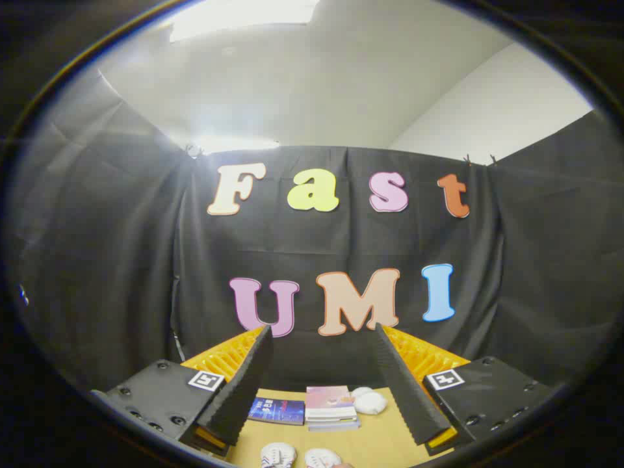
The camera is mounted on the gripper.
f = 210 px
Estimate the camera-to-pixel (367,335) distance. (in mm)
The camera is 770 mm from pixel (367,335).
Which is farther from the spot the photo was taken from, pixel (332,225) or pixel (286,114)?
Pixel (286,114) is further.
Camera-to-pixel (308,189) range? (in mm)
Pixel (308,189) sits about 963 mm away.
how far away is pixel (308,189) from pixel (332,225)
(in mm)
Around 226 mm, point to point.
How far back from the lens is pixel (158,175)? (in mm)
Close to 865 mm.
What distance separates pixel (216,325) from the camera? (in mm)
Maybe 847 mm.
